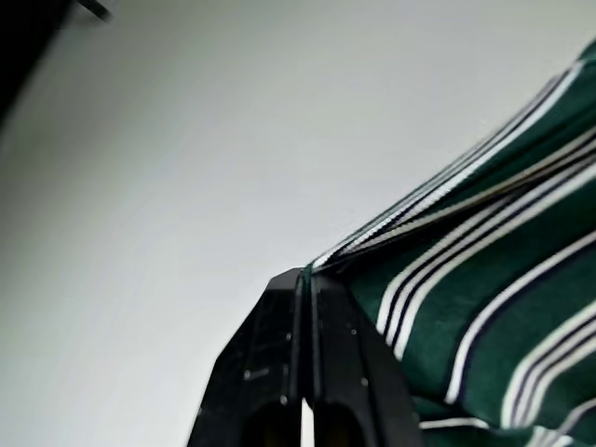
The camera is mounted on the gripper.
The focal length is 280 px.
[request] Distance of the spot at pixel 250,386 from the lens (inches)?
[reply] Approximately 2.1 in.
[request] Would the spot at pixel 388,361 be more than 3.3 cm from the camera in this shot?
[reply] Yes.
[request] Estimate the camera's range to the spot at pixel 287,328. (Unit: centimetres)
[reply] Approximately 6.3 cm.
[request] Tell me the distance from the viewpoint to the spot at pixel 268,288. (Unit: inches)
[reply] Approximately 3.0 in.
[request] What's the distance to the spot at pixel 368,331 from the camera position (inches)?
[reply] Approximately 2.5 in.
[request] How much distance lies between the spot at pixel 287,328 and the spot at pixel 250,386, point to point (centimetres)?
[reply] Approximately 1.4 cm.
